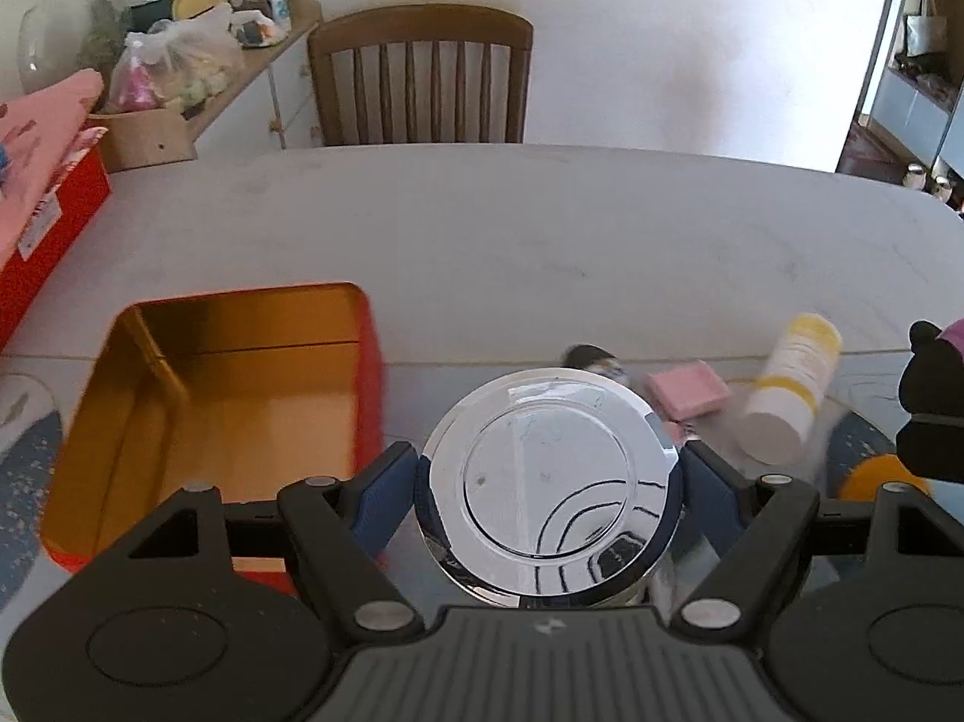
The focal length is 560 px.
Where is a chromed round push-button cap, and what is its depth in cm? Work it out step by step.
Location: (550, 485)
Endpoints: (428, 489), (677, 484)
Size in pixels = √((677 - 428)² + (489 - 484)²) = 249 px
Real size ≈ 6.5 cm
Depth = focal length × real size / size in pixels = 560 × 6.5 / 249 = 14.6 cm
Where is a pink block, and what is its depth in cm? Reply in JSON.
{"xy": [688, 392], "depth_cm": 34.3}
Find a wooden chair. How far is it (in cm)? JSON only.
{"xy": [423, 24], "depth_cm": 96.6}
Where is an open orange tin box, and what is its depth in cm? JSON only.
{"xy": [219, 411], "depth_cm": 32.5}
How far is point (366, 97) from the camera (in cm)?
106.5
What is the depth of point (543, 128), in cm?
122.8
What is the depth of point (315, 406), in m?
0.331
